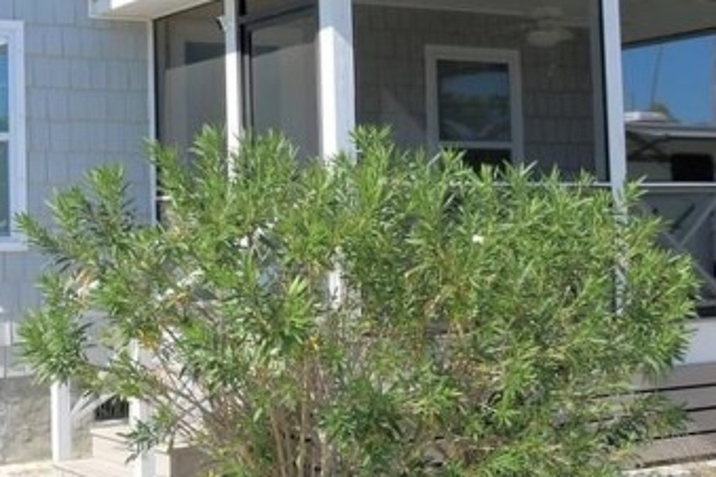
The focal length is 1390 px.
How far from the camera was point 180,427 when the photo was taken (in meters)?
6.58

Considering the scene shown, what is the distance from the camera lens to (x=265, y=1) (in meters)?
8.83

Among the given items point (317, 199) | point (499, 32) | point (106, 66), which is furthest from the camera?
point (499, 32)

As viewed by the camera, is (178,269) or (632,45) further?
(632,45)

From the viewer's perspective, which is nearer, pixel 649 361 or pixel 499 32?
pixel 649 361

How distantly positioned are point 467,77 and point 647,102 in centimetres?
222

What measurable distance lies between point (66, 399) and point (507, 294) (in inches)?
142

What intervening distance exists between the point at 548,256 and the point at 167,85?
14.0 ft

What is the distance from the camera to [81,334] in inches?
247

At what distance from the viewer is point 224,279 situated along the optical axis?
5.76 metres

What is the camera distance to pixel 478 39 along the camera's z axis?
1155 centimetres

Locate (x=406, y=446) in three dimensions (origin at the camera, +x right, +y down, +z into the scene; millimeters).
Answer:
(201, 906, 6273)

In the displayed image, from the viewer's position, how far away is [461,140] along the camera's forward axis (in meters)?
11.8

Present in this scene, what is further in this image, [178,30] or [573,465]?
[178,30]

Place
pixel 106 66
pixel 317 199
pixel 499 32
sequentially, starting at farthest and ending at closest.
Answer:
pixel 499 32 > pixel 106 66 > pixel 317 199

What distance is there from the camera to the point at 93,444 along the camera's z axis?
8503 mm

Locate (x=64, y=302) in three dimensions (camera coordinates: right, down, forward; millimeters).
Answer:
(-1354, 304, 6363)

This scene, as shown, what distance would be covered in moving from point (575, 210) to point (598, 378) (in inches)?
31.4

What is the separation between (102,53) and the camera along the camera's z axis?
9623 millimetres

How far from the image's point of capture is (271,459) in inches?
253

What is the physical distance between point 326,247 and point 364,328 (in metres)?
0.52

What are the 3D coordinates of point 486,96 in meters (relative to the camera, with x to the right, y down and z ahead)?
(1.07, -1.20, 11.91)

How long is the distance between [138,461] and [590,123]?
15.6 feet
